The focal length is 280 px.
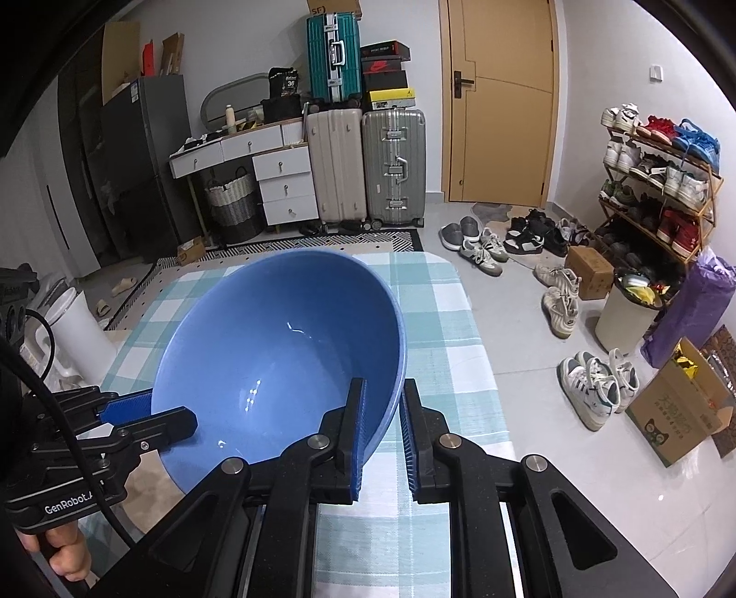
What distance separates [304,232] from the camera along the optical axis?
6.642 ft

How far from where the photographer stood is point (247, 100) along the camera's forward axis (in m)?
1.620

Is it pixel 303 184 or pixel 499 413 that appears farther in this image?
pixel 303 184

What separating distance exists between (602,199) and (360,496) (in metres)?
2.024

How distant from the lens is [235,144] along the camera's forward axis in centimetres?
150.0

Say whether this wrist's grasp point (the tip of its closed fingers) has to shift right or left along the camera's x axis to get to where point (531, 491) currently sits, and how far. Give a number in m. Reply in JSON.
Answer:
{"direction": "right", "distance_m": 0.037}

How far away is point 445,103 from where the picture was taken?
1.863 metres

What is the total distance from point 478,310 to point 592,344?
62.6cm

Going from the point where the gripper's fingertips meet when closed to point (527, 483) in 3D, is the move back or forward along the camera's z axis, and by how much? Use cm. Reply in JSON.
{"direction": "back", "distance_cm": 7.2}

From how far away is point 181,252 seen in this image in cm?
179.9

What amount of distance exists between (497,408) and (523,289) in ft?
4.141

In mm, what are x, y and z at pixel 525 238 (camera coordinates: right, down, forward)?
(981, -534, 1710)

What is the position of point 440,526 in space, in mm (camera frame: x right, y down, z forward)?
(68, 245, 258)

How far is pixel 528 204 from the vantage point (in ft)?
8.223

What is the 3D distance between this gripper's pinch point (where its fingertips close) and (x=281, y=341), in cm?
10.5

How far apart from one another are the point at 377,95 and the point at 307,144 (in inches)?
23.25

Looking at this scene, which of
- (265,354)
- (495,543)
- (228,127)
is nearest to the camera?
(495,543)

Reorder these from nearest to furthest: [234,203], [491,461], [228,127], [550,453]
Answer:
[491,461]
[550,453]
[228,127]
[234,203]

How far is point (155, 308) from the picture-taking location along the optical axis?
55.7cm

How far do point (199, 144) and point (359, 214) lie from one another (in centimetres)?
141.6

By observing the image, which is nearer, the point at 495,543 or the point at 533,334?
the point at 495,543

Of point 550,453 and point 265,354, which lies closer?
point 265,354

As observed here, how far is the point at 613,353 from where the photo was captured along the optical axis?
0.827 metres

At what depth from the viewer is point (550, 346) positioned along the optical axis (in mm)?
1113

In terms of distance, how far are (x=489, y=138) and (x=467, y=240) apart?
4.177ft

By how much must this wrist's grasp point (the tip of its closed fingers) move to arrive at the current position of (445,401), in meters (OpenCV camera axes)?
(0.089, 0.084, 0.252)

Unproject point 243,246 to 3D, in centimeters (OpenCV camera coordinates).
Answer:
(-109.0, -55.1, 196.8)
